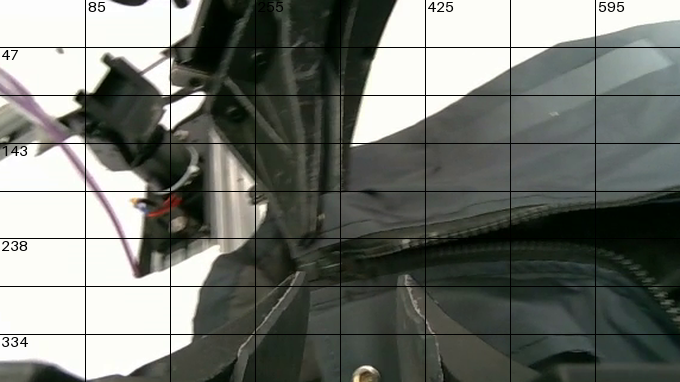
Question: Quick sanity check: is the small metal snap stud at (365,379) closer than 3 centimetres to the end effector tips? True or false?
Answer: false

